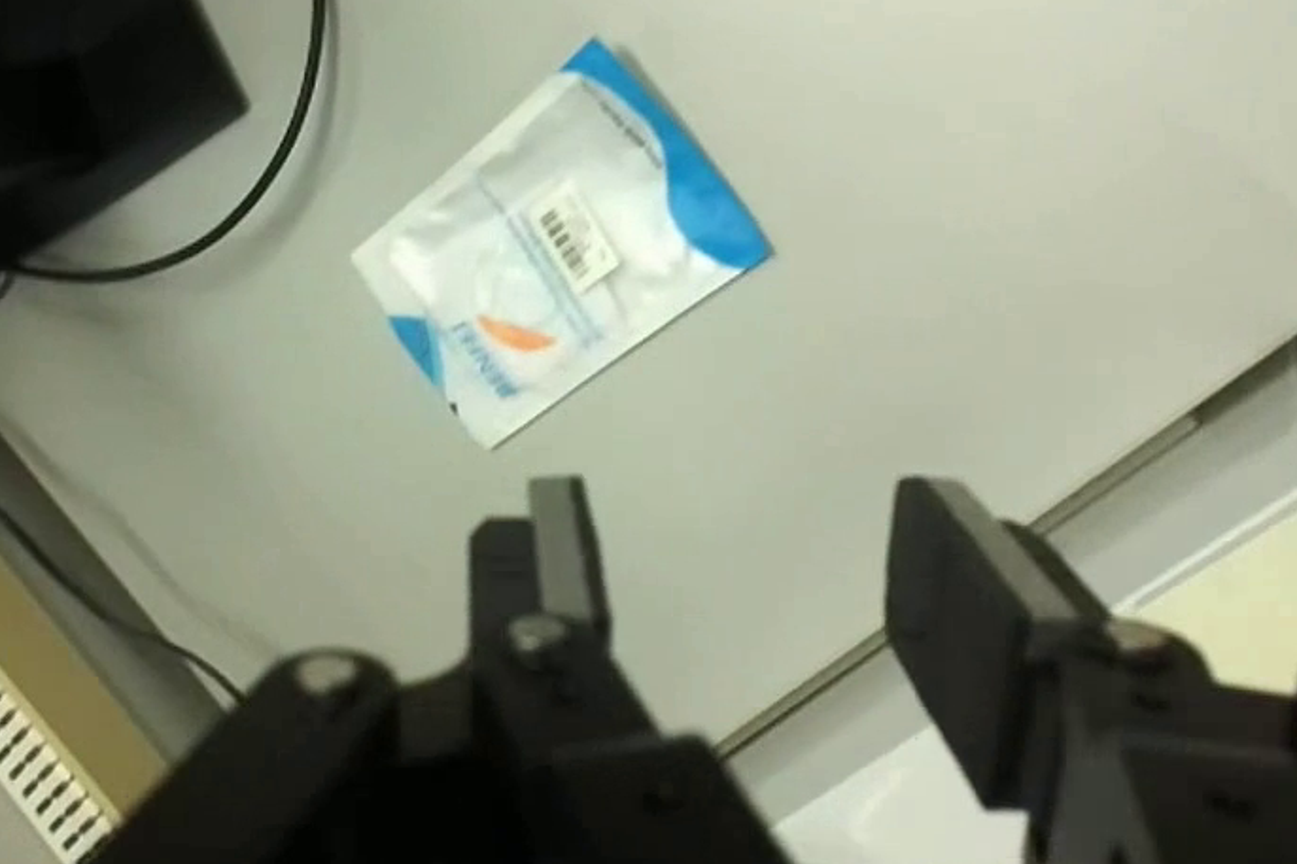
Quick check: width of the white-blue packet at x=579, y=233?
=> Measured across, the white-blue packet at x=579, y=233 comes to 135 mm.
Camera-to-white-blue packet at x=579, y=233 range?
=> Measured from the camera, the white-blue packet at x=579, y=233 is 720 mm away.
